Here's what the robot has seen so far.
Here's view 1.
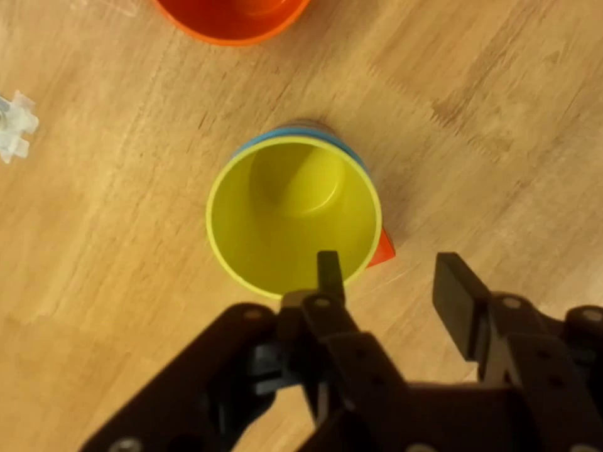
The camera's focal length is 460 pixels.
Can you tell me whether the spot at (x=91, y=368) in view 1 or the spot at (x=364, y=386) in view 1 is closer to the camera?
The spot at (x=364, y=386) in view 1.
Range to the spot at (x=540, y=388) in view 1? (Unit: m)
0.086 m.
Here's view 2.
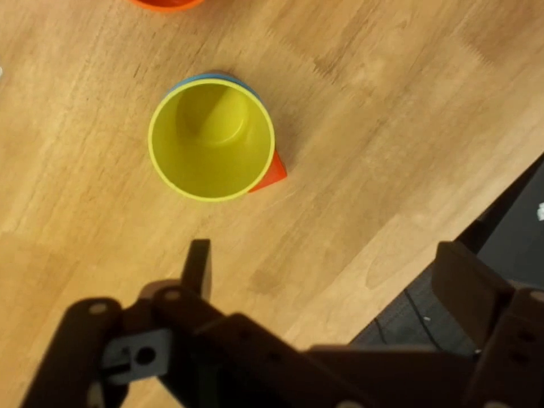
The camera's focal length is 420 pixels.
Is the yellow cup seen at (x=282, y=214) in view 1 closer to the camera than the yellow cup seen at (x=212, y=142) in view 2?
Yes.
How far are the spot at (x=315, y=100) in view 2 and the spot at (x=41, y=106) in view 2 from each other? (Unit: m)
0.230 m.
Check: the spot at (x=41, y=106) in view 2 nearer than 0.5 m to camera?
Yes.
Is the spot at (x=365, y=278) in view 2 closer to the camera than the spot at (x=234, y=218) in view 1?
No.
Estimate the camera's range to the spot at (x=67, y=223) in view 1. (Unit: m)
0.325 m.
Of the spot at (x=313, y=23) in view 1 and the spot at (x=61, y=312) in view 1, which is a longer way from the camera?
The spot at (x=61, y=312) in view 1.
